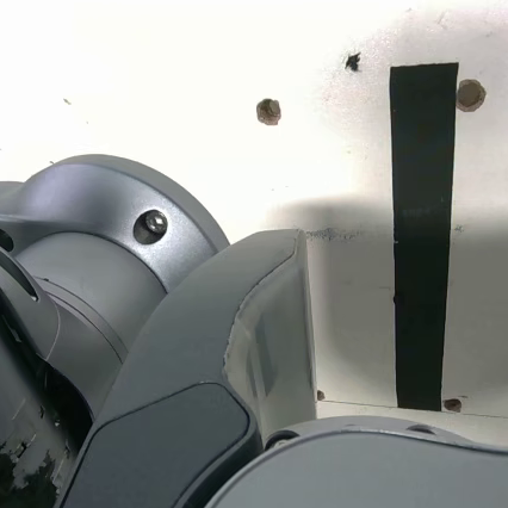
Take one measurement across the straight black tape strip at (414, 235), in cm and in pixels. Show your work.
Physical size: about 2.0 cm
Opposite edges: (394, 235), (450, 237)
Size in pixels = sqrt((450 - 394)^2 + (237 - 235)^2) = 56 px
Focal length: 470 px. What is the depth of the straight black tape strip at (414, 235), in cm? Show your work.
Depth = focal length * physical size / size in pixels = 470 * 2.0 / 56 = 16.8 cm
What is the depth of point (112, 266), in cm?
16.7
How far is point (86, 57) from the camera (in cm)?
16.1
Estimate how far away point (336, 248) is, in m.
0.181
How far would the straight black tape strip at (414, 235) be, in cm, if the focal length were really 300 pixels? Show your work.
Depth = focal length * physical size / size in pixels = 300 * 2.0 / 56 = 10.7 cm
